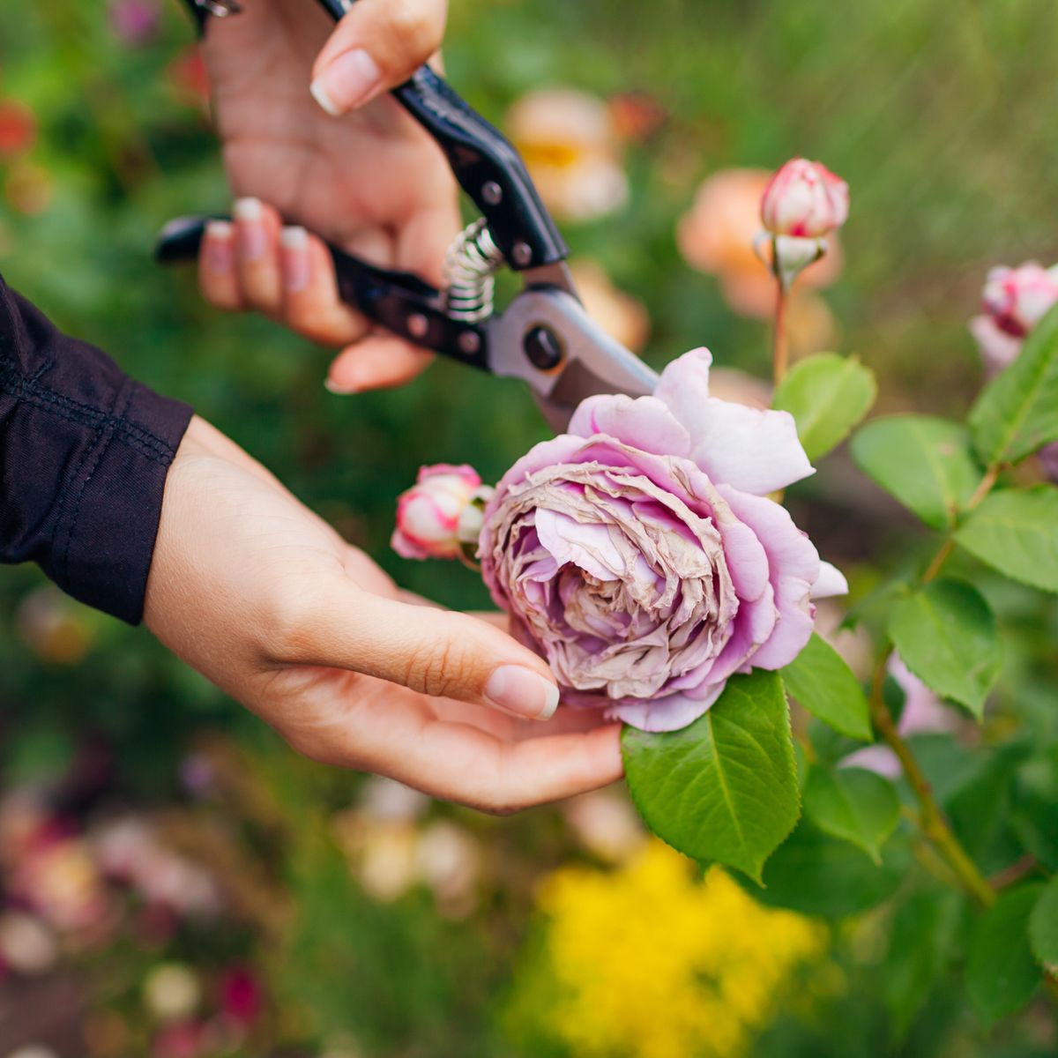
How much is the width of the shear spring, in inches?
0.4 inches
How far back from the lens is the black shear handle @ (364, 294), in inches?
15.4 inches
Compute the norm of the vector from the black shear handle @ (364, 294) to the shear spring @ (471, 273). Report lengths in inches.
2.0 inches
